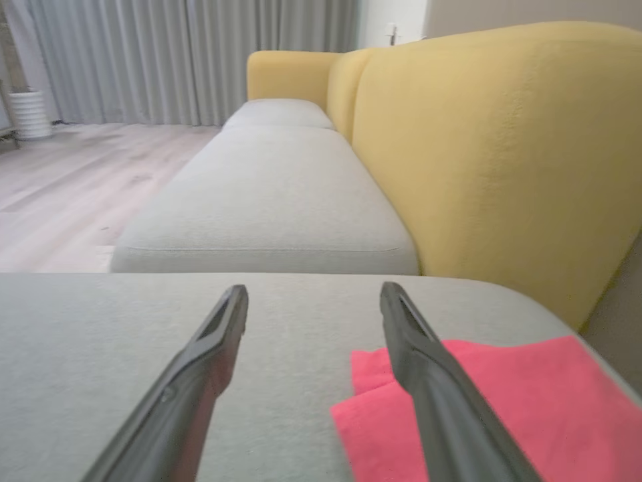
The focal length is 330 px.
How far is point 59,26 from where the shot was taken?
9.854 feet

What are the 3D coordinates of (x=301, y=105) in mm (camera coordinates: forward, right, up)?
(2197, -125, 873)

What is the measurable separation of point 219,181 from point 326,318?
50.6 centimetres

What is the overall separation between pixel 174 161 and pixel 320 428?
230.8 cm

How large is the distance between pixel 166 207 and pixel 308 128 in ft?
3.16

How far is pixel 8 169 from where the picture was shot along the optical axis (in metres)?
1.96

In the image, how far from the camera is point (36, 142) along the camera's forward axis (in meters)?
2.60

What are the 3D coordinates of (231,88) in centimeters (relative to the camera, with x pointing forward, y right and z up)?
(333.7, -89.2, 150.2)

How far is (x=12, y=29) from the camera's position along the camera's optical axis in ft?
8.73

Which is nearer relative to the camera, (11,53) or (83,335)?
(83,335)

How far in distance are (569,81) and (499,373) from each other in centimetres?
39.5

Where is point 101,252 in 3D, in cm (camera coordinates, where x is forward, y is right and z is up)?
(114.5, -78.6, -3.9)

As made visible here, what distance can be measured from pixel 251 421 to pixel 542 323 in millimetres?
341

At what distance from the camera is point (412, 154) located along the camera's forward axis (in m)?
0.72

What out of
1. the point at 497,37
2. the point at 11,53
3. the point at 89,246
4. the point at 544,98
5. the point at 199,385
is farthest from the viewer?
the point at 11,53

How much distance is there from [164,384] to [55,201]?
192.7cm

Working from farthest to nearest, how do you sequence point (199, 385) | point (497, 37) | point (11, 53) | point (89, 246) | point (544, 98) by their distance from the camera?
point (11, 53), point (89, 246), point (497, 37), point (544, 98), point (199, 385)

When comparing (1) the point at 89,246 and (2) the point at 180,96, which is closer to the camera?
(1) the point at 89,246

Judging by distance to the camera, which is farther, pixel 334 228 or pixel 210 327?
pixel 334 228

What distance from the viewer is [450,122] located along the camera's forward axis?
21.91 inches

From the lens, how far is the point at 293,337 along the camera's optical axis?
0.30m

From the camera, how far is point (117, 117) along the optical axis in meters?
3.40

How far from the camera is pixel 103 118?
133.50 inches
